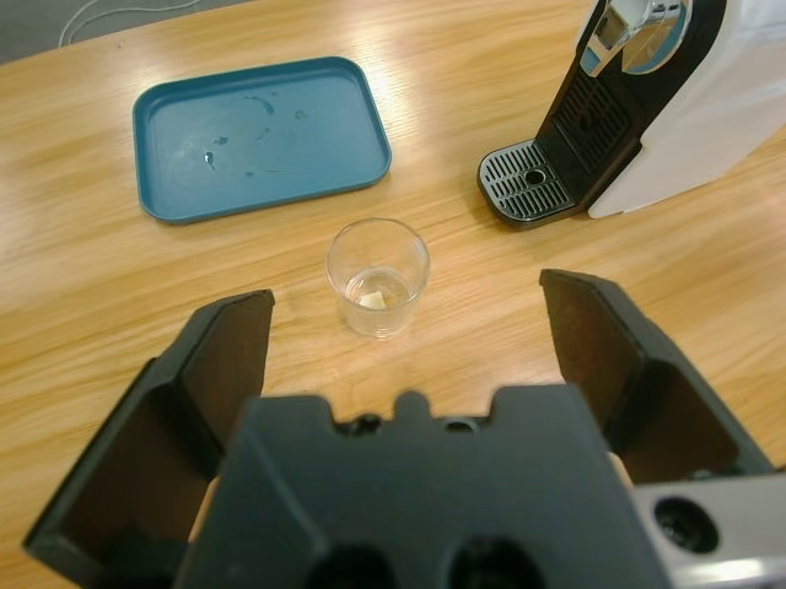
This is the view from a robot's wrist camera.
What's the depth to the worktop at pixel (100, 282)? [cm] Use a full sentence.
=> The distance from the camera to the worktop at pixel (100, 282) is 31.7 cm.
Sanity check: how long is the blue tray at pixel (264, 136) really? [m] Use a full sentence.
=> Tip to tip, the blue tray at pixel (264, 136) measures about 0.243 m.
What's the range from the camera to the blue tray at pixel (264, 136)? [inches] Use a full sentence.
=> The distance between the lens and the blue tray at pixel (264, 136) is 14.7 in.
